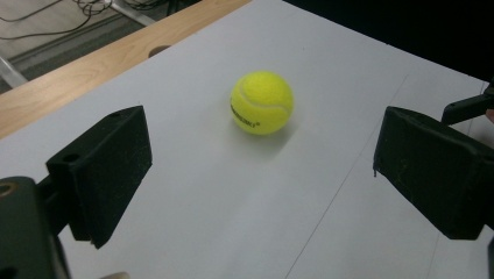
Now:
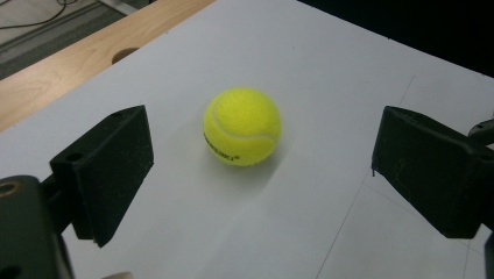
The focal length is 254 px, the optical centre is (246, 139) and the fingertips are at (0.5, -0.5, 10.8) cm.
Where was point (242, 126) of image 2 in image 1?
[263, 97]
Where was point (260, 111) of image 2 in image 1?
[278, 87]
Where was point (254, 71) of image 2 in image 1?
[270, 65]
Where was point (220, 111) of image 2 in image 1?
[246, 86]
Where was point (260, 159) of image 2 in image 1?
[276, 129]
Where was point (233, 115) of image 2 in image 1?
[256, 89]
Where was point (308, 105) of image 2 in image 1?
[315, 93]
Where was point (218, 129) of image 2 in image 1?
[244, 100]
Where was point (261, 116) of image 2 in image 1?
[278, 91]
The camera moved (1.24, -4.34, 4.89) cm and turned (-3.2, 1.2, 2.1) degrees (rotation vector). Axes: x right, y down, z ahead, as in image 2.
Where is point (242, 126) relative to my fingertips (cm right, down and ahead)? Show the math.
In image 1: (263, 97)
Lens distortion: small
Corrected for the turn = (263, 97) rotated by (3.2, -1.2, -2.1) degrees = (256, 82)
Parallax in y = 82 - 126 = -44 px
Pixels from centre = 82 - 139 = -57 px
Depth = (focal length · move down - pixels from centre · move ahead) / parallax = (254 · (-4.34) - (-57) · 4.89) / (-44) = (-1102.36 - (-278.73)) / (-44) = -823.63 / (-44) = 18.7 cm
Right of the camera = (x - centre x) · depth / focal length = (242 - 246) · 18.7 / 254 = -0.3 cm
Down from the camera = (y - centre y) · depth / focal length = (126 - 139) · 18.7 / 254 = -1.0 cm
Offset = (right, down, depth) - fingertips = (-0.3, -1.0, 18.7) - (0.5, -0.5, 10.8) = (-0.8, -0.5, 7.9) cm
Is that point where the fingertips would close? no
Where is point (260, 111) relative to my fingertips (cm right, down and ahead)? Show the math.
In image 1: (278, 87)
Lens distortion: small
Corrected for the turn = (278, 87) rotated by (3.2, -1.2, -2.1) degrees = (271, 71)
Parallax in y = 71 - 111 = -40 px
Pixels from centre = 71 - 139 = -68 px
Depth = (focal length · move down - pixels from centre · move ahead) / parallax = (254 · (-4.34) - (-68) · 4.89) / (-40) = (-1102.36 - (-332.52)) / (-40) = -769.84 / (-40) = 19.2 cm
Right of the camera = (x - centre x) · depth / focal length = (260 - 246) · 19.2 / 254 = 1.1 cm
Down from the camera = (y - centre y) · depth / focal length = (111 - 139) · 19.2 / 254 = -2.1 cm
Offset = (right, down, depth) - fingertips = (1.1, -2.1, 19.2) - (0.5, -0.5, 10.8) = (0.6, -1.6, 8.4) cm
Is that point where the fingertips would close? no
